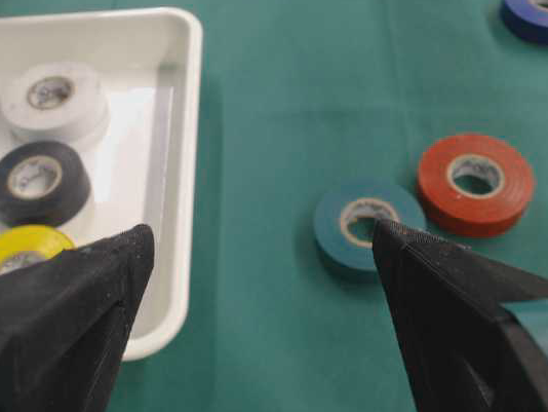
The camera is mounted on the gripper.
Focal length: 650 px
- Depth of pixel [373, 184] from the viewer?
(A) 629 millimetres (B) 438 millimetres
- B
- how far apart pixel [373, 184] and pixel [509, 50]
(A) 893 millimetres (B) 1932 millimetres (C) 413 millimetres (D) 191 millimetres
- D
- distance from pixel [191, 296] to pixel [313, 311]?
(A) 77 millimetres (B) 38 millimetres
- A
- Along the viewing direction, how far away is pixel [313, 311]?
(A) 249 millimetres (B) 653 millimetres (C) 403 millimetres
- C
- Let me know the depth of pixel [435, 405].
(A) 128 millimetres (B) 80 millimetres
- A
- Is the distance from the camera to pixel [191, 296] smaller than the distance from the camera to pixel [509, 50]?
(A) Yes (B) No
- A
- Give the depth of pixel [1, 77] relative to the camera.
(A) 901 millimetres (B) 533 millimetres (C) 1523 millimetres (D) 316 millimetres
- B
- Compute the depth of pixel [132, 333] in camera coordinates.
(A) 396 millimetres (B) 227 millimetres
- A
